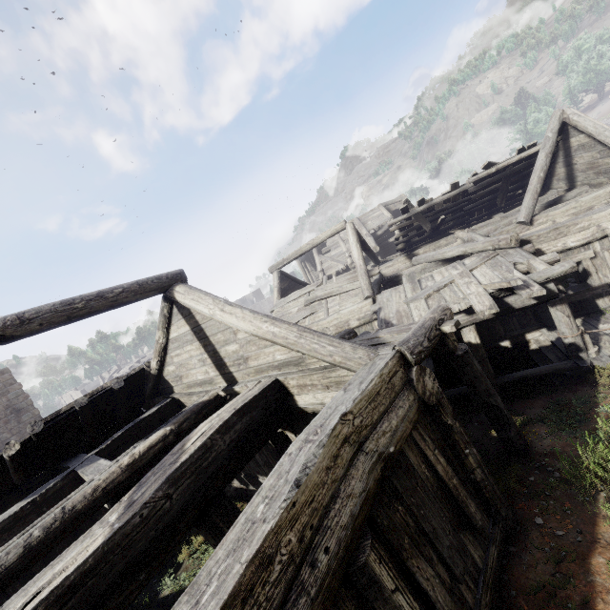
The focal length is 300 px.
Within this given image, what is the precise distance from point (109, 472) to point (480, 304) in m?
8.76

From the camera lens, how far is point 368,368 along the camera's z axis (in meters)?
3.94

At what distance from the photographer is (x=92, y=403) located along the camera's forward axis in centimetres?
765

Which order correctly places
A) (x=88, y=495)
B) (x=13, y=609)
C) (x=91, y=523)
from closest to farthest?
1. (x=13, y=609)
2. (x=88, y=495)
3. (x=91, y=523)

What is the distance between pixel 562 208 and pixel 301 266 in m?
21.3

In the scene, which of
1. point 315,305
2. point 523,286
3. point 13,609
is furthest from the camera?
point 315,305

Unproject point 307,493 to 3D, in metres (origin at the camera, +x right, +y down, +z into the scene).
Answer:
(0.02, 1.53, 2.49)

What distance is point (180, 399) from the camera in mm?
8148

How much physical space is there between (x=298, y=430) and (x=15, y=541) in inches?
174

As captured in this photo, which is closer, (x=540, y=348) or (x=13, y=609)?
(x=13, y=609)

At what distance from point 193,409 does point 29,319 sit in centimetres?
324

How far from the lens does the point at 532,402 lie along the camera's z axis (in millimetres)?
8023

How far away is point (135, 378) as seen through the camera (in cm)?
851

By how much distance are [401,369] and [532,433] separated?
5.07m

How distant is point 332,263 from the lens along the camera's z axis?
2536 centimetres

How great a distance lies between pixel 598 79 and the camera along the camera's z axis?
7706cm

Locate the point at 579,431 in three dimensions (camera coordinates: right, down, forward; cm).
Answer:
(571, 262, 633)

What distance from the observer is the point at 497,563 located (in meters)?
4.08

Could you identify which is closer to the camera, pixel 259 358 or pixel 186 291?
pixel 259 358

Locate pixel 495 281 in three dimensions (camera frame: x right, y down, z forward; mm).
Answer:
(5275, -648, 8461)

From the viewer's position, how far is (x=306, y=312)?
43.1 ft

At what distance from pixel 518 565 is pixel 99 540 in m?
5.30

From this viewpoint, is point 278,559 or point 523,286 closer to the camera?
point 278,559
